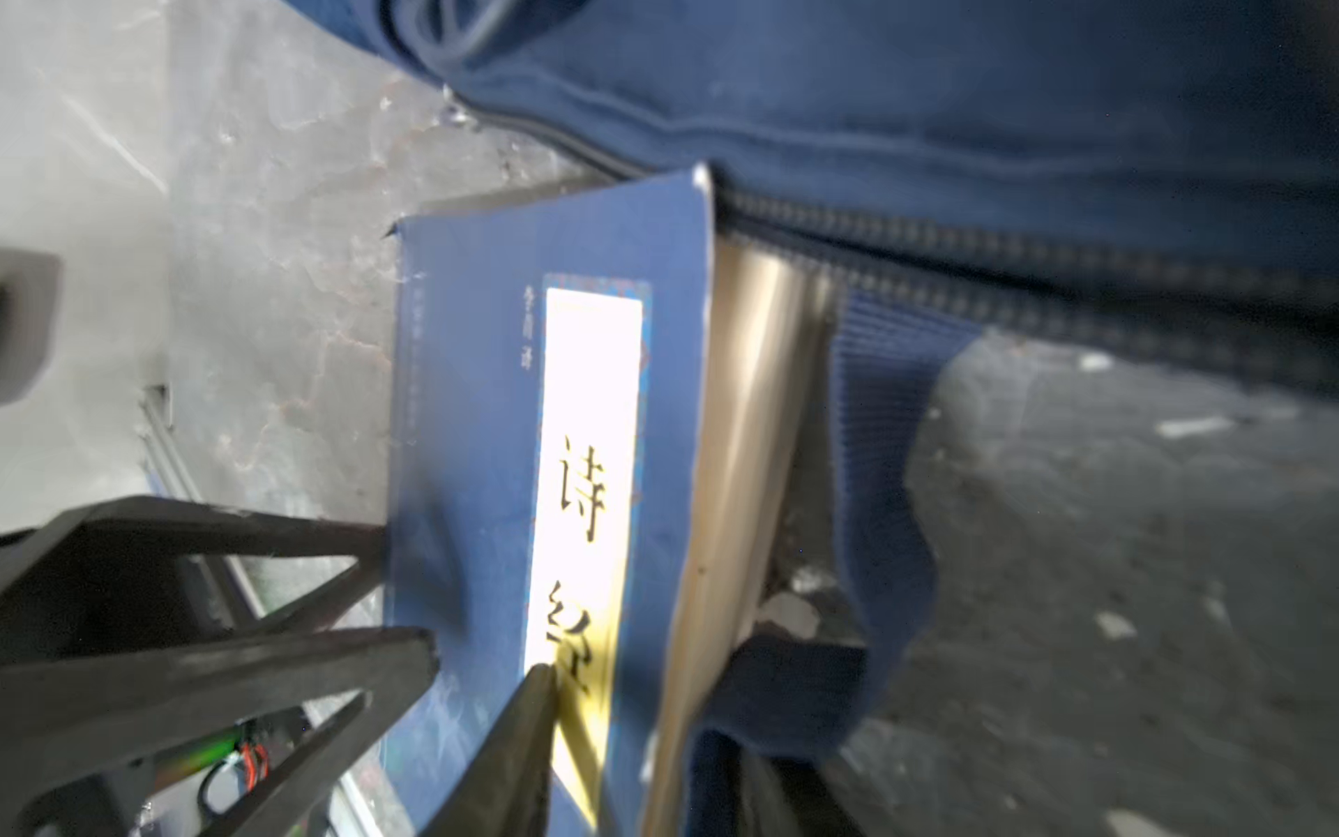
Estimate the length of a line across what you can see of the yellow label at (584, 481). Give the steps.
Actual size: about 8.9 cm
Edges: (567, 789), (595, 293)
Size in the image = sqrt((595 - 567)^2 + (789 - 293)^2) = 497 px
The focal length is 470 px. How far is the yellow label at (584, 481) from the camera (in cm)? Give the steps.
Depth = focal length * actual size / size in the image = 470 * 8.9 / 497 = 8.4 cm
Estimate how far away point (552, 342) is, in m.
0.094
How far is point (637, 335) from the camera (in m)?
0.077
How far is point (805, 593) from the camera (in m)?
0.087
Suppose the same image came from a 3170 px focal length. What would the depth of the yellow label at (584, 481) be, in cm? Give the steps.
Depth = focal length * actual size / size in the image = 3170 * 8.9 / 497 = 56.8 cm
